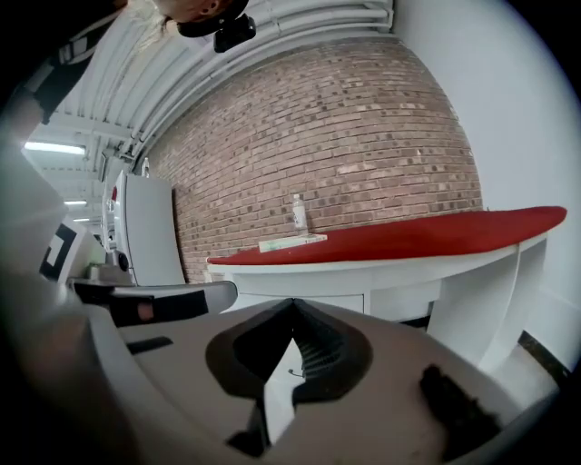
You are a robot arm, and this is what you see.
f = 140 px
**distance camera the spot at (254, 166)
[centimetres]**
Roughly 91.2 centimetres from the viewpoint.

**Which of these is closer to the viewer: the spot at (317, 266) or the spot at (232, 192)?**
The spot at (317, 266) is the nearer one.

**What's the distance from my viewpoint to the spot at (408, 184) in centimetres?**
64.0 centimetres, roughly.

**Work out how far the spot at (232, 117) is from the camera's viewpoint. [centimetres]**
The depth is 93.5 centimetres.

